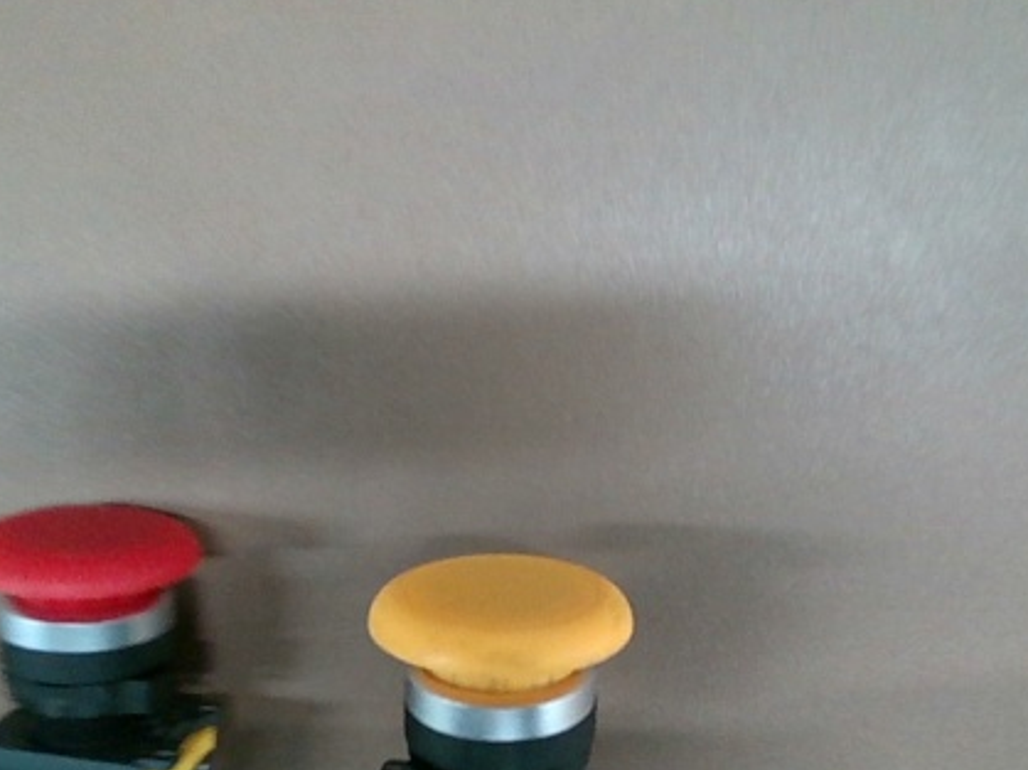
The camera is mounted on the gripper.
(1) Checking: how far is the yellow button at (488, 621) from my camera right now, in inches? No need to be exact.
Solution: 5 inches
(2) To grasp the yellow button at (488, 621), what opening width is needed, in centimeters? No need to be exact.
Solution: 4 centimeters
